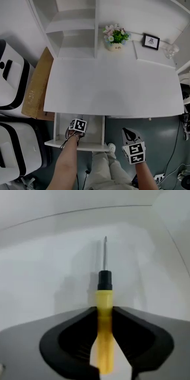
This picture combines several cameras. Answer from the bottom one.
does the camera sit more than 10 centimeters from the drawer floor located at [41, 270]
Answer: yes
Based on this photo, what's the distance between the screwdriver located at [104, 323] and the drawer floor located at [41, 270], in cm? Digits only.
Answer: 10
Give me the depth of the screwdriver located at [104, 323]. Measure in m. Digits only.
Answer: 0.11
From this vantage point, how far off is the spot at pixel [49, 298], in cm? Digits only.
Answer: 12
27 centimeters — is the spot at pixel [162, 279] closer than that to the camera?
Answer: yes
